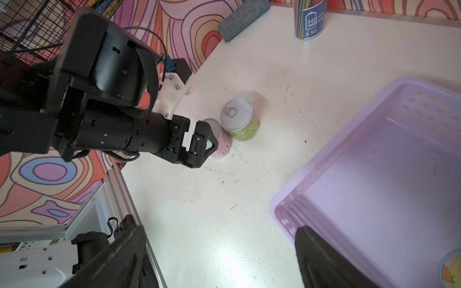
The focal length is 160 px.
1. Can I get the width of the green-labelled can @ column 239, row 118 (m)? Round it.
0.09
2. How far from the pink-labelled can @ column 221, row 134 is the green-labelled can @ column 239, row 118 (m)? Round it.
0.05
